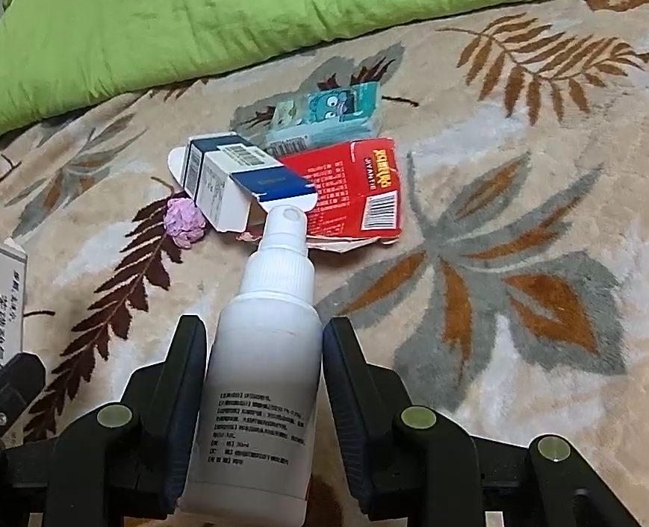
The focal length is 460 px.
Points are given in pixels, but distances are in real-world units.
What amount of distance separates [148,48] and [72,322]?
0.992ft

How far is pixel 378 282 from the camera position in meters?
0.225

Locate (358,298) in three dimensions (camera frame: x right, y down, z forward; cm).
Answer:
(1.7, 1.7, 22.3)

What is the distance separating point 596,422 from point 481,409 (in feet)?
0.159

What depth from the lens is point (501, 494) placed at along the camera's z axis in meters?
0.077

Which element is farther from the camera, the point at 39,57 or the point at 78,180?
the point at 39,57

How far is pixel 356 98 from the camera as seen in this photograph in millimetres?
290

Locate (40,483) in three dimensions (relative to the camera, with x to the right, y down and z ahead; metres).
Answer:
(-0.051, 0.043, 0.067)

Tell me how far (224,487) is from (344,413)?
1.51 inches

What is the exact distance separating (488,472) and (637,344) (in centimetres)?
12.4

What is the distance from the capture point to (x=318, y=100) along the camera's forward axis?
0.979ft

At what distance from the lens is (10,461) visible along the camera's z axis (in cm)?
6.8

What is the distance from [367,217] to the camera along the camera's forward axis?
238 mm

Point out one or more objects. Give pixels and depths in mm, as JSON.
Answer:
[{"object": "teal packet", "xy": [332, 110], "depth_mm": 293}, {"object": "blue-and-white carton", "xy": [237, 178], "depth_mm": 233}, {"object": "pink crumpled wad", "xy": [187, 222], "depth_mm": 269}, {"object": "white spray bottle", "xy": [266, 368], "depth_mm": 116}, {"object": "leaf-patterned blanket", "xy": [605, 262], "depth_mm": 181}, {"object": "red carton", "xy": [354, 186], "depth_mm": 255}]

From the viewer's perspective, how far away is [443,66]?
313 millimetres

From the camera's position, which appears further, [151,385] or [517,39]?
[517,39]

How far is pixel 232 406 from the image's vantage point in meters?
0.113

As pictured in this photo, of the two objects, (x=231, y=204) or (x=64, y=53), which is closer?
(x=231, y=204)
